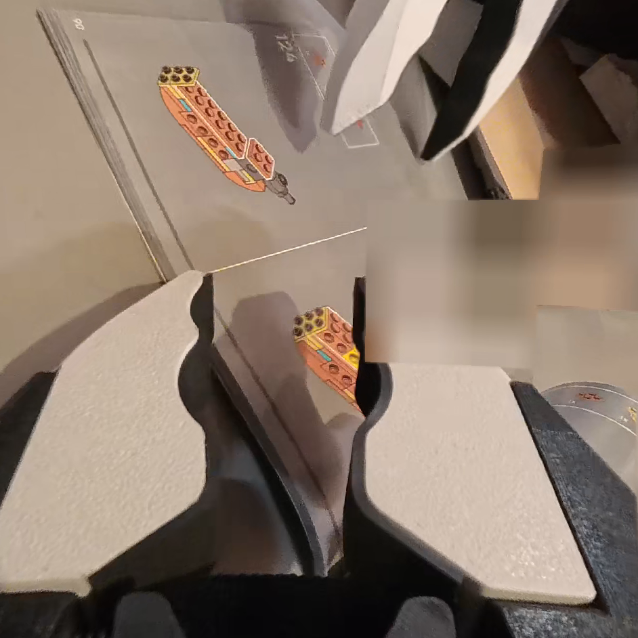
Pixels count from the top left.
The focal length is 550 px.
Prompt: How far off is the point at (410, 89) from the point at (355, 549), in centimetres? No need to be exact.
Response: It's about 25 centimetres.

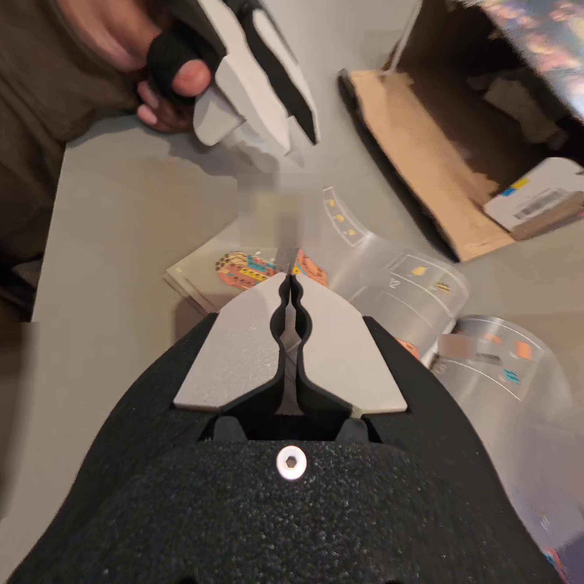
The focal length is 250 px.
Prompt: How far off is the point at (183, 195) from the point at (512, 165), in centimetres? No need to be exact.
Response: It's about 35 centimetres.

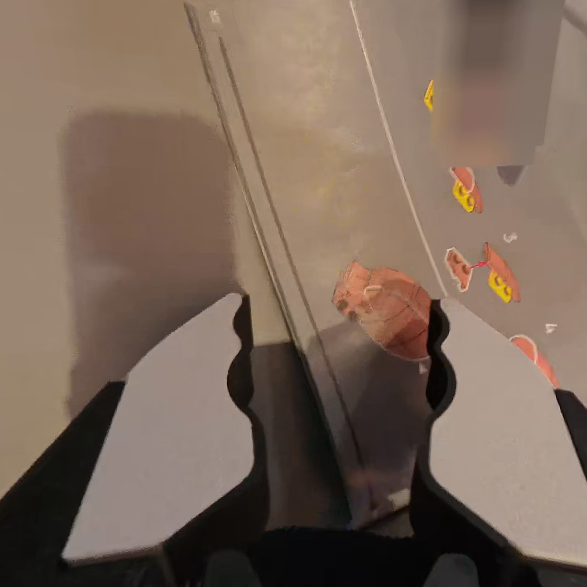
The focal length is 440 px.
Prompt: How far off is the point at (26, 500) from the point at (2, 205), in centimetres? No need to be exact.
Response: It's about 10 centimetres.

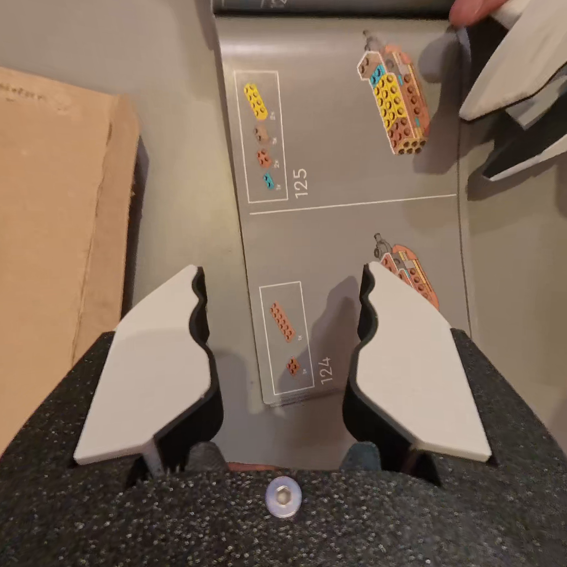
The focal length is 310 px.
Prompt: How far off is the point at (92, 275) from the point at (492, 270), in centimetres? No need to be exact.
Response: It's about 21 centimetres.

